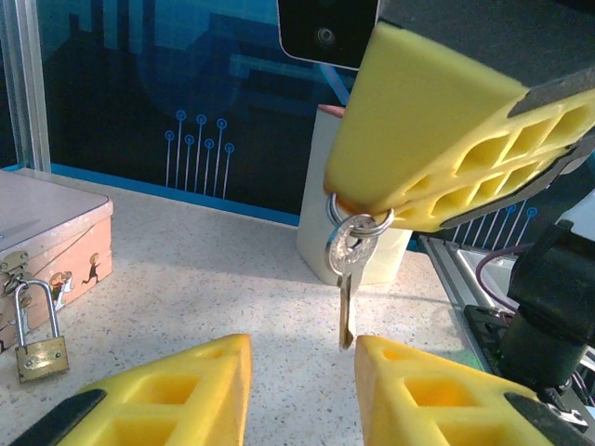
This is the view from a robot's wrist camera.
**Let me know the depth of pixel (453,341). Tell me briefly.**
15.7 inches from the camera.

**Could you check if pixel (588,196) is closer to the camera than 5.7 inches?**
no

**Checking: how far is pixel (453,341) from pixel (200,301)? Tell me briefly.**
Looks like 11.0 inches.

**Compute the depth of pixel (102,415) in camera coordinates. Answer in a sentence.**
The depth is 2.2 inches.

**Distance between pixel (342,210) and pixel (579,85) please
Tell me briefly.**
Around 2.0 inches, point to point.

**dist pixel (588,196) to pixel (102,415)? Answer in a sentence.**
It comes to 14.4 inches.

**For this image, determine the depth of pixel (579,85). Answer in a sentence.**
It's 2.7 inches away.

